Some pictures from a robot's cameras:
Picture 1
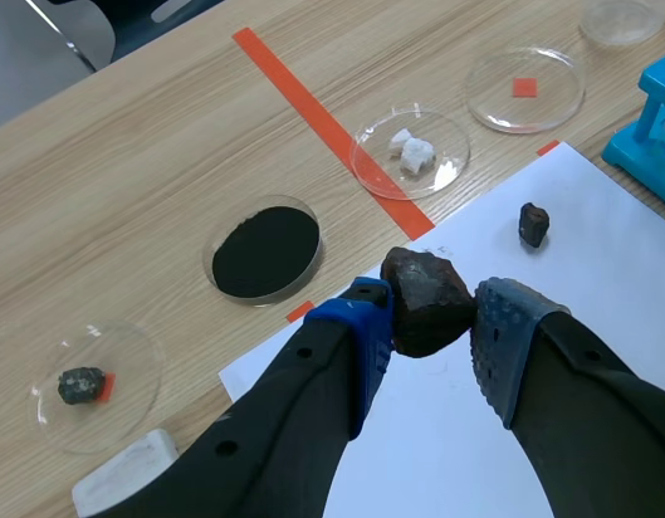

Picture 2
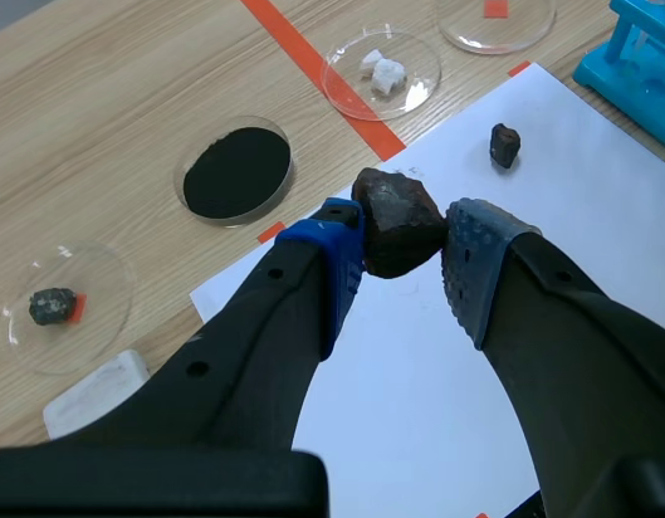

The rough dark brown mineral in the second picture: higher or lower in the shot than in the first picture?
higher
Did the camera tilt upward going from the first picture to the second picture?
no
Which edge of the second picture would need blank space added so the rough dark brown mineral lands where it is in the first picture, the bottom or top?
top
